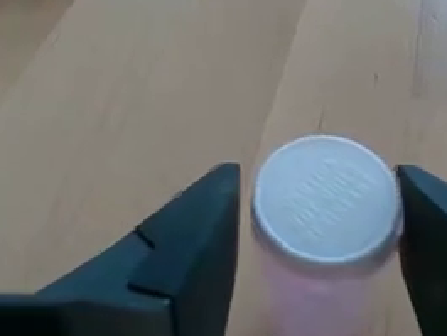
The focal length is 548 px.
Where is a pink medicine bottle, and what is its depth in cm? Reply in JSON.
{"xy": [318, 282], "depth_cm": 9.4}
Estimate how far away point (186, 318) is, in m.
0.066
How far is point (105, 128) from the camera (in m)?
0.183
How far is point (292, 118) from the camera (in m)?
0.187
